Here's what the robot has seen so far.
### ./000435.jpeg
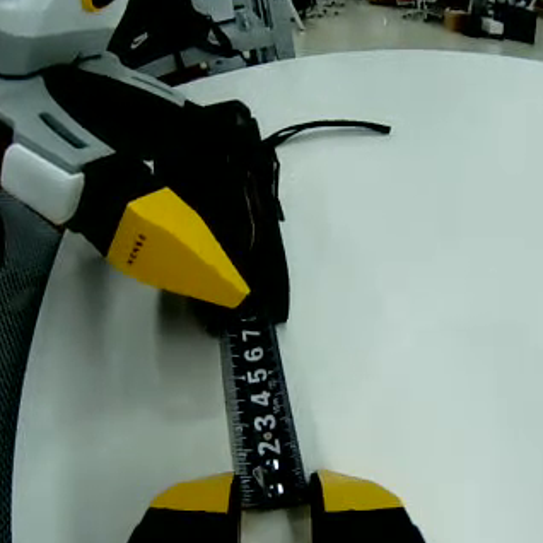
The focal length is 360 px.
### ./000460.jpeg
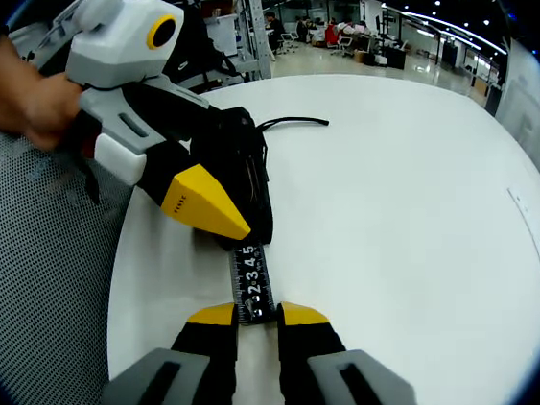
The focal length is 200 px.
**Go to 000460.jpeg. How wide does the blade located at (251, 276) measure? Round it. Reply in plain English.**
In reality, the blade located at (251, 276) is 1 inch wide.

